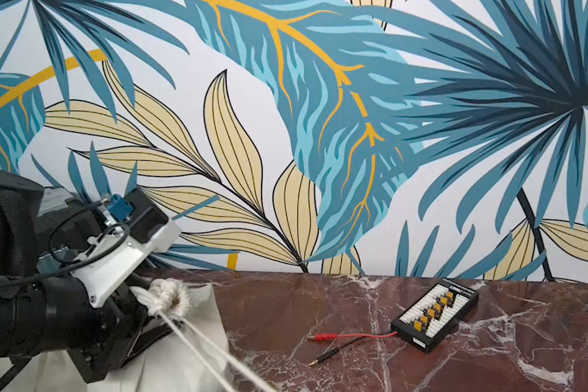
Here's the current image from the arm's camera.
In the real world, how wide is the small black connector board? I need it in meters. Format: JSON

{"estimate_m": 0.069}

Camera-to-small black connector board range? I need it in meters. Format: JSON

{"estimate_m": 0.584}

